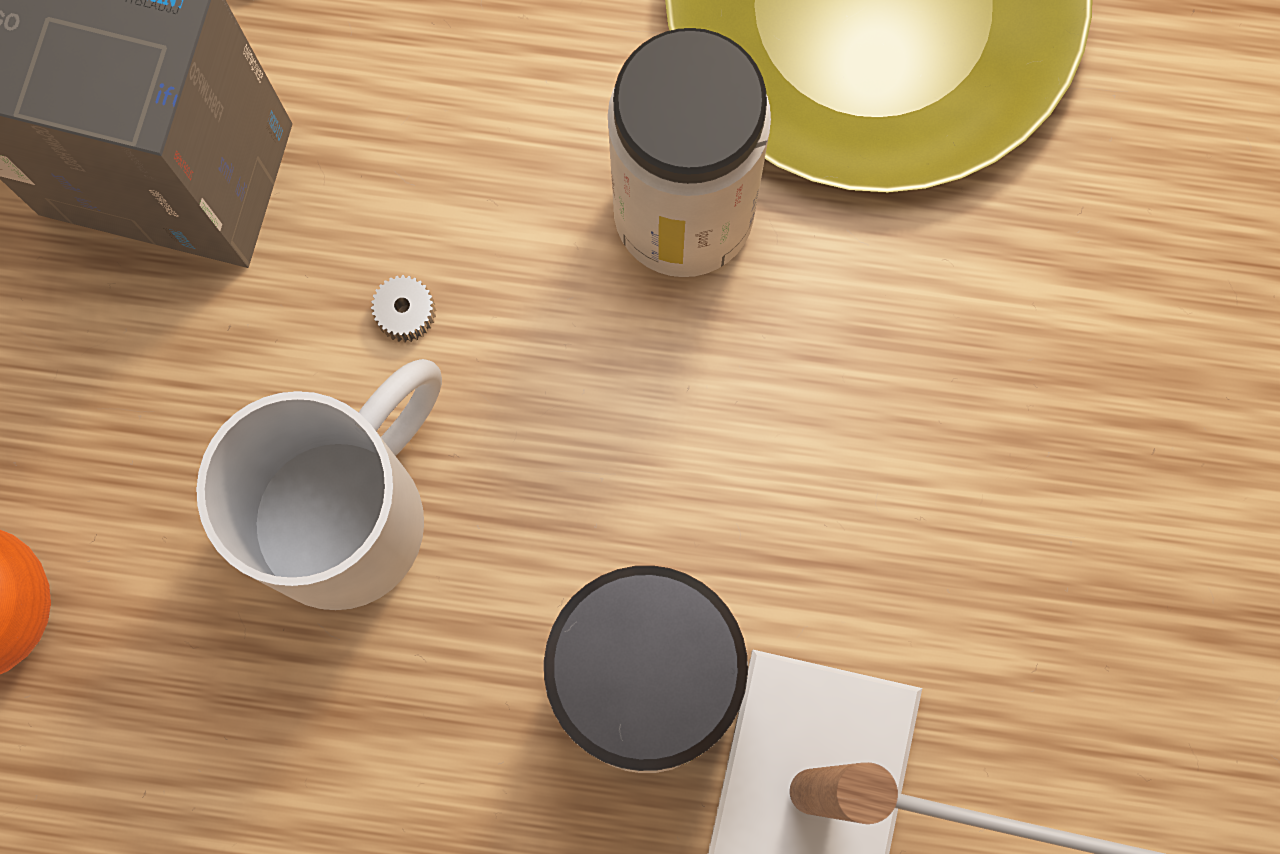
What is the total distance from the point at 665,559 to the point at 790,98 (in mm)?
209

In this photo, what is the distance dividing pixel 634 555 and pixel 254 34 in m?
0.29

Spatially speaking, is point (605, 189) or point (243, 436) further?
point (605, 189)

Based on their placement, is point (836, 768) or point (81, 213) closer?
point (836, 768)

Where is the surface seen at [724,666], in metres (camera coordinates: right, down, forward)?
(0.030, 0.086, 0.692)

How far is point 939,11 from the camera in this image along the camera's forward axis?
0.85 meters

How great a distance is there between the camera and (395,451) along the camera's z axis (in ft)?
2.60

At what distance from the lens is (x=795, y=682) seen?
785 mm

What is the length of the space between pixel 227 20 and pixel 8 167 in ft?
0.38

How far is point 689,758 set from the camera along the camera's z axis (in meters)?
0.69

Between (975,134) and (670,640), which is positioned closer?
(670,640)

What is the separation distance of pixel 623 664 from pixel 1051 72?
0.33m

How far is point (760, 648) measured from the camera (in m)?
0.80

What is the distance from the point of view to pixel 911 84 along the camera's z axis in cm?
84.3

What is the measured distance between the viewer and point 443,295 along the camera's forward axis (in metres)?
0.83

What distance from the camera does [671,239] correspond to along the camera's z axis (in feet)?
2.53

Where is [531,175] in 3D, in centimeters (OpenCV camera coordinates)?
(-4.7, -11.0, 84.1)
